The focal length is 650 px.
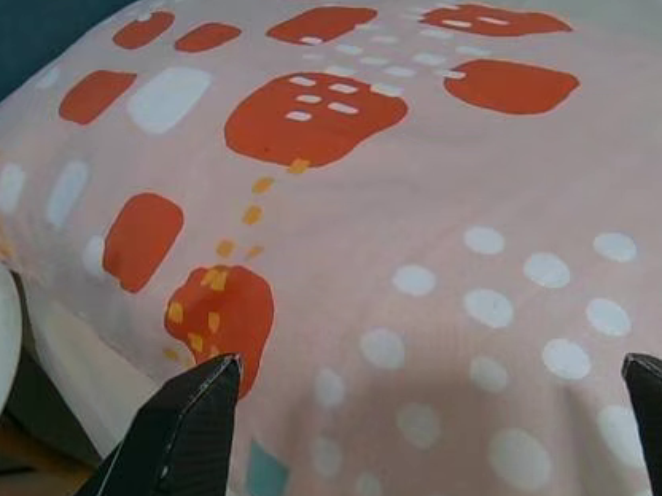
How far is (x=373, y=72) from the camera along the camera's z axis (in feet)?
0.959

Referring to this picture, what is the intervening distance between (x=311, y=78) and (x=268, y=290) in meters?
0.125

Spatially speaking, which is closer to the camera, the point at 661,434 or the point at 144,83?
the point at 661,434

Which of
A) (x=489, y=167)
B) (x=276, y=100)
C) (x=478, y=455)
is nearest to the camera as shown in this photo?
(x=478, y=455)

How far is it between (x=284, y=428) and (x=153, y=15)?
1.102 feet

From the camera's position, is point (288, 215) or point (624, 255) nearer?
point (624, 255)

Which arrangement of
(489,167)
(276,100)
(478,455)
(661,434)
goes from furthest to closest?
1. (276,100)
2. (489,167)
3. (478,455)
4. (661,434)

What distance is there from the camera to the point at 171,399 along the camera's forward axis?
0.308ft

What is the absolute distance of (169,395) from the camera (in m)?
0.096

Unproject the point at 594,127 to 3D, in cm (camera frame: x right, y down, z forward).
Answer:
(9.2, -4.2, 22.0)

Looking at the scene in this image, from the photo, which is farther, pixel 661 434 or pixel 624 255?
pixel 624 255

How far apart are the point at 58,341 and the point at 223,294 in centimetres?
31.1

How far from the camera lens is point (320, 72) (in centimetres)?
30.4

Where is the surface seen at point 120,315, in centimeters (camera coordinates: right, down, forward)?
(-9.3, 3.0, 29.0)

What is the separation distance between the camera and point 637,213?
0.183m

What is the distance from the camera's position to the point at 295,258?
21.6cm

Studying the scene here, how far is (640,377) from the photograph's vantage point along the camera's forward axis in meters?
0.104

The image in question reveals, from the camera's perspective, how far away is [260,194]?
24.8 cm

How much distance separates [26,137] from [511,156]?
0.991 ft

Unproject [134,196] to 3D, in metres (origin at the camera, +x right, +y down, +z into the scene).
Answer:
(-0.087, -0.023, 0.296)

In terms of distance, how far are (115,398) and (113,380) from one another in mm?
15

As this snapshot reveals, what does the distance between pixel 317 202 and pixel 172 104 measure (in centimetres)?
13.1

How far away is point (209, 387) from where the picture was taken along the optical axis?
0.328 feet
